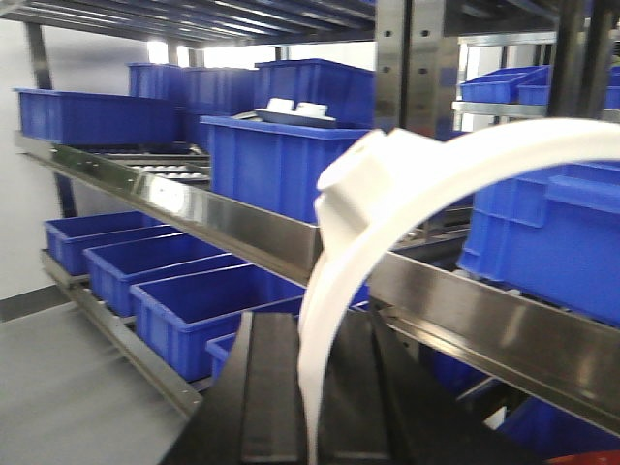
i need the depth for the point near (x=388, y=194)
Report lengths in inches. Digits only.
3.4
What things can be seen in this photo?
Metal shelves, blue plastic bins, a curved white object in front, dark gripper parts and a bit of something red.
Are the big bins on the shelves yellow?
No, the bins are blue.
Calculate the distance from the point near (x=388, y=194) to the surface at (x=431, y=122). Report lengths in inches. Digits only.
27.0
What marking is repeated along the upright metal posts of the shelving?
Small round holes
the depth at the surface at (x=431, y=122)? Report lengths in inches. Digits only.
29.0
